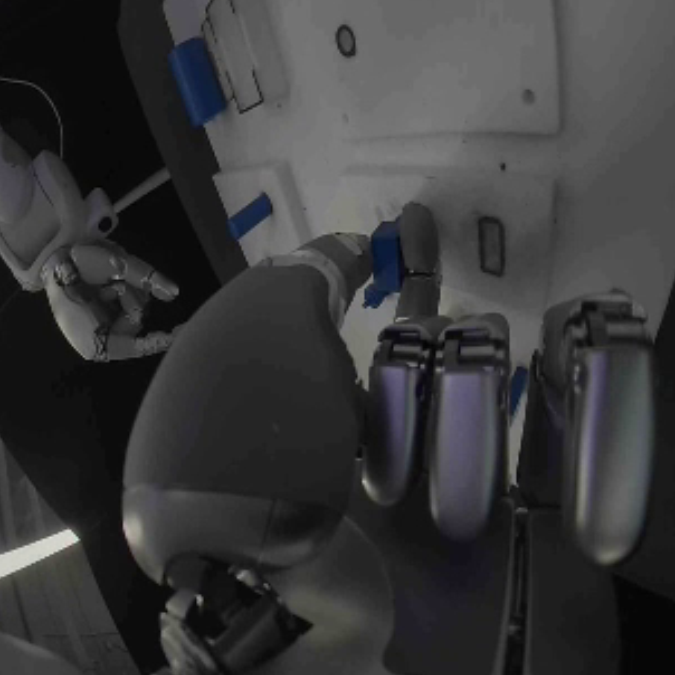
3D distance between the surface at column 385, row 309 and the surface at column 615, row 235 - 16.3 cm.
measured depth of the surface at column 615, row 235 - 8.3 cm.
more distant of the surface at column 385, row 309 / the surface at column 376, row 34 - The surface at column 385, row 309.
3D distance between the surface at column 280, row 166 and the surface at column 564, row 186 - 19.0 cm.
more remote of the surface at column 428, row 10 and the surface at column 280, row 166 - The surface at column 280, row 166.
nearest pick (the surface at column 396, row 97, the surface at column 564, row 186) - The surface at column 564, row 186.
